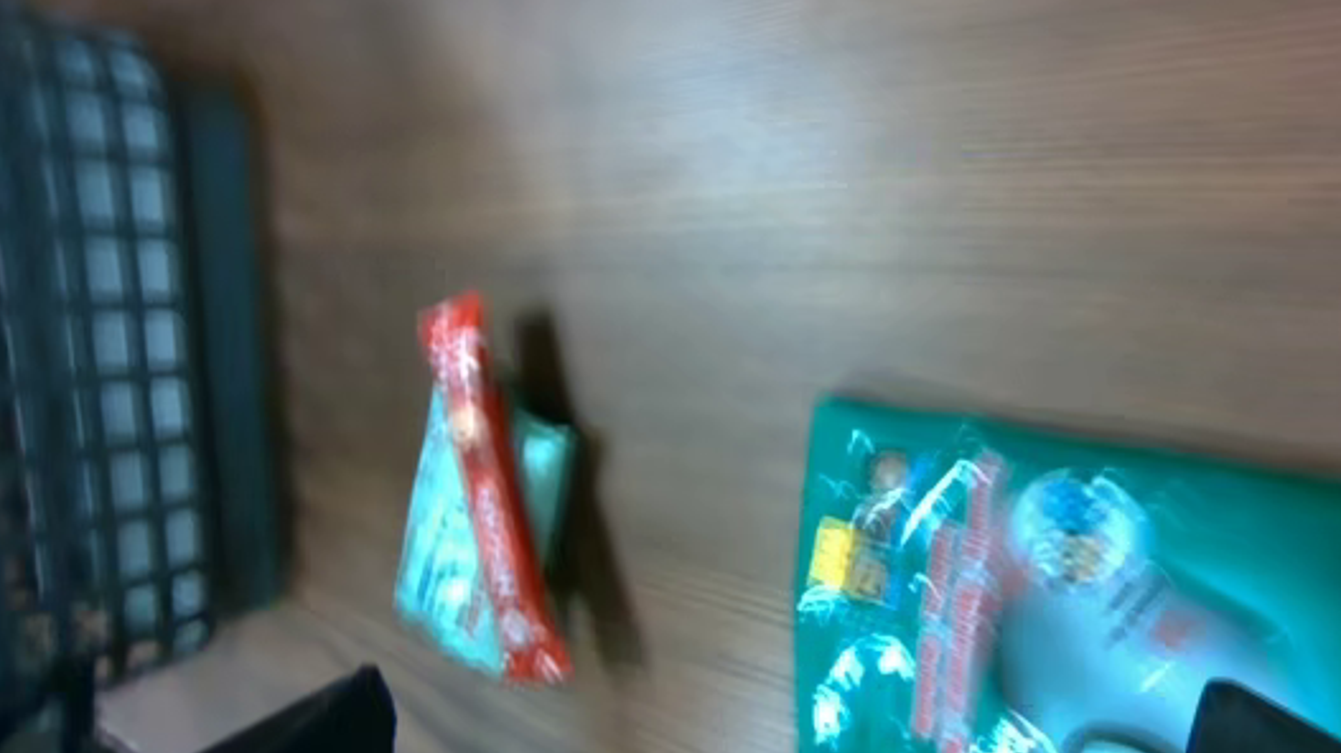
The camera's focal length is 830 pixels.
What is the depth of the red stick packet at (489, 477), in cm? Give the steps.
True size ≈ 15.7 cm
Opposite edges: (446, 301), (539, 681)
Apparent size = √((539 − 446)² + (681 − 301)²) = 391 px
Distance = focal length × true size ÷ apparent size = 830 × 15.7 ÷ 391 = 33.3 cm
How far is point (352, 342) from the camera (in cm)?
42.7
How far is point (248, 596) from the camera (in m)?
0.48
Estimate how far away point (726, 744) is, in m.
0.32
